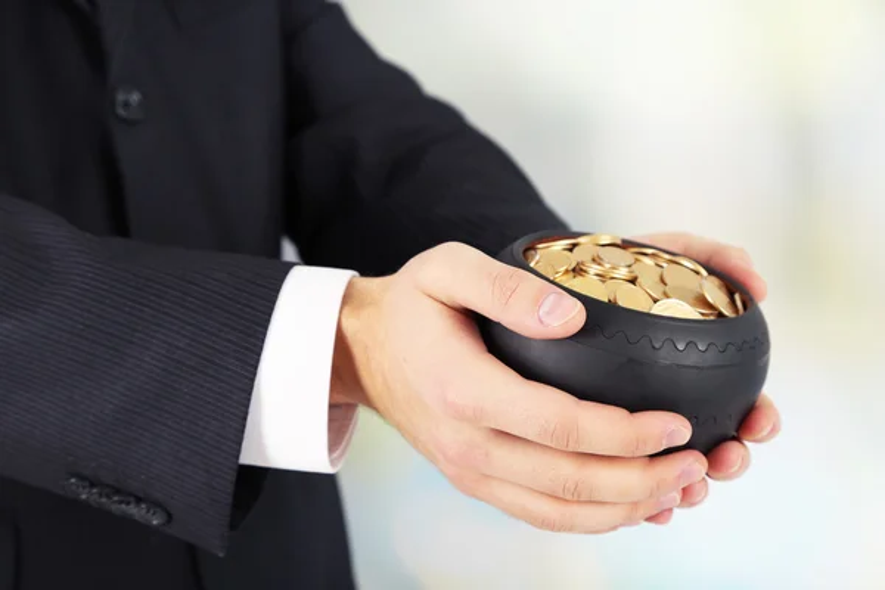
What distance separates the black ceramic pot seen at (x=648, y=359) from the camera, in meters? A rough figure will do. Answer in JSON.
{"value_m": 0.57}
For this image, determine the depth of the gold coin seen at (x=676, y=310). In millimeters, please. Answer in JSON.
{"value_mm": 591}
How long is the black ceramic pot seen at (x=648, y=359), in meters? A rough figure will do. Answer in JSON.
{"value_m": 0.13}
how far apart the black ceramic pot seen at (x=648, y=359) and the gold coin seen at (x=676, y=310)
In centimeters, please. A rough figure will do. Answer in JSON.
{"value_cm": 3}
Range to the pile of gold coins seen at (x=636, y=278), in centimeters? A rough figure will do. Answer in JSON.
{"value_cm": 61}
